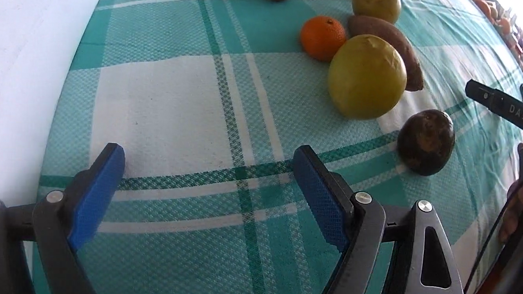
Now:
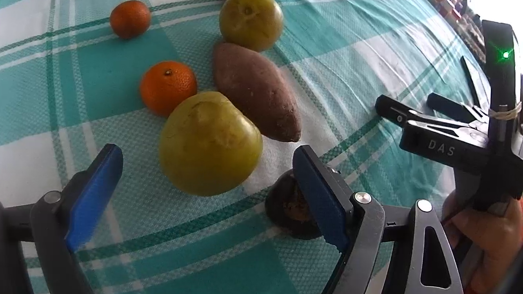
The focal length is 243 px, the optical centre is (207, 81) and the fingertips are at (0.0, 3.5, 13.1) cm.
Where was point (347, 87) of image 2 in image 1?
[440, 74]
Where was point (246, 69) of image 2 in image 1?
[386, 29]
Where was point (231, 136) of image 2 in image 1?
[395, 60]
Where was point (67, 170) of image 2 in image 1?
[229, 89]
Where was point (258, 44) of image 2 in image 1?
[384, 21]
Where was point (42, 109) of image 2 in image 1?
[200, 37]
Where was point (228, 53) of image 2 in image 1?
[368, 19]
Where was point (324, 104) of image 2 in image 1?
[427, 80]
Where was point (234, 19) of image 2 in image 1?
out of view
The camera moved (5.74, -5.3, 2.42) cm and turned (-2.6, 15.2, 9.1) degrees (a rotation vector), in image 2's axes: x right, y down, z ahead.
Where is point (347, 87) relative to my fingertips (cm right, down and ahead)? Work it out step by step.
Match in image 1: (440, 74)
Lens distortion: too large to triangulate
Estimated depth ≈ 18.4 cm
Right of the camera ≈ 12.0 cm
Down from the camera ≈ 0.5 cm
From the fingertips = (right, down, depth) - fingertips = (12.0, 0.5, 18.4) - (0.0, 3.5, 13.1) = (12.0, -3.0, 5.3) cm
Would the fingertips close on that exact spot? no
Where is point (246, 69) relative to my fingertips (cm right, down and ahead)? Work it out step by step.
Match in image 1: (386, 29)
Lens distortion: too large to triangulate
Estimated depth ≈ 13.7 cm
Right of the camera = (x - centre x) × depth / focal length = (246 - 207) × 13.7 / 243 = 2.2 cm
Down from the camera = (y - centre y) × depth / focal length = (69 - 81) × 13.7 / 243 = -0.7 cm
From the fingertips = (right, down, depth) - fingertips = (2.2, -0.7, 13.7) - (0.0, 3.5, 13.1) = (2.2, -4.2, 0.6) cm
Would the fingertips close on that exact spot? no
